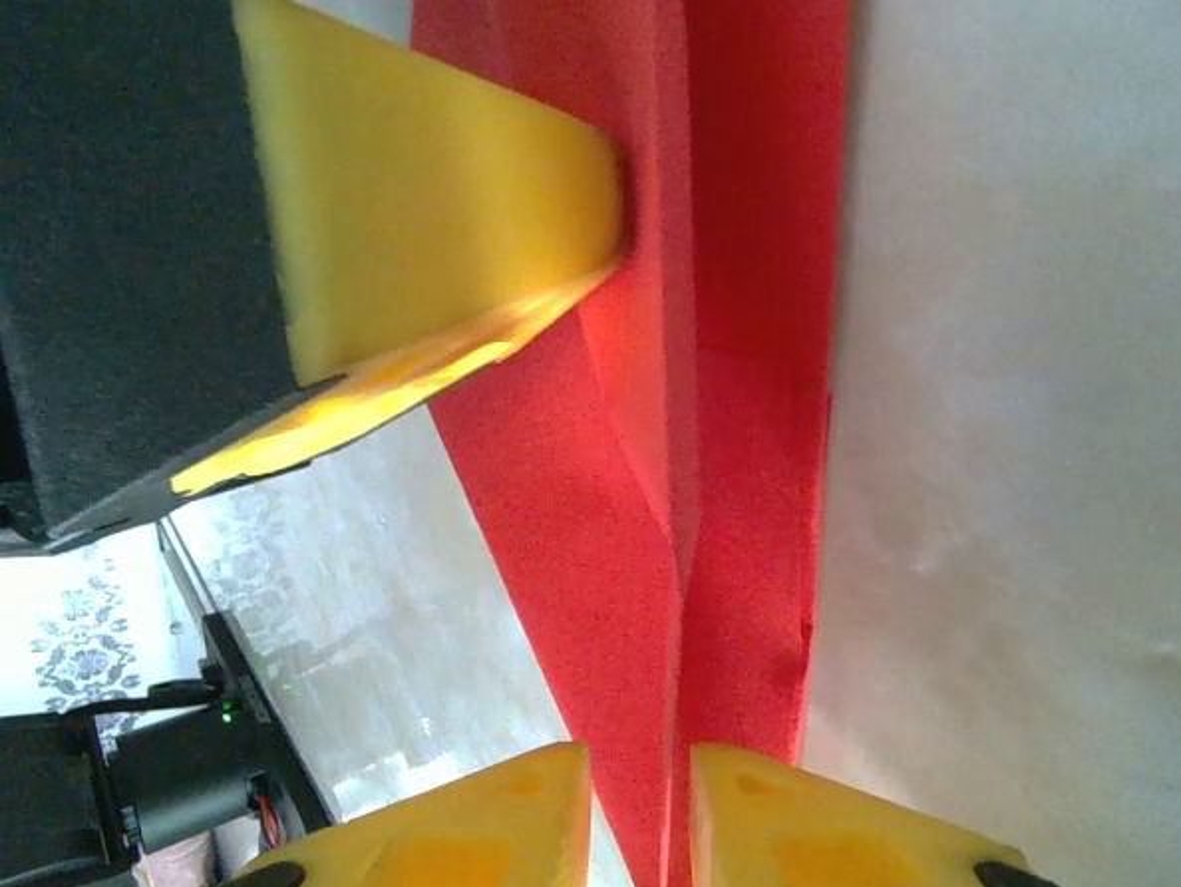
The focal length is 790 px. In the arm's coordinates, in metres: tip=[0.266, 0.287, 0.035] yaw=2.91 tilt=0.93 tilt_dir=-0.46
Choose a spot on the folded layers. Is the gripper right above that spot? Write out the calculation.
Folded layers: pixel (736, 396)
Spot straight below the gripper: (761, 723)
Error right in the image: about -0.005 m
Error up in the image: about 0.044 m
Image right, in the arm's axes = (cos(yaw), sin(yaw)) = (cos(2.91), sin(2.91)) = (-0.973, 0.230)
Image up, in the arm's axes = (-sin(yaw), cos(yaw)) = (-0.230, -0.973)
Move = error right * image right + error up * image up = -0.005 * (-0.973, 0.230) + 0.044 * (-0.230, -0.973) = (-0.005, -0.044) m
New position = tip + move = (0.266, 0.287) + (-0.005, -0.044) = (0.261, 0.243) m
Distance to move = sqrt((-0.005)^2 + (-0.044)^2) = 0.044 m
Lined up (within 0.02 m)? 0.044 >= 0.02, so no
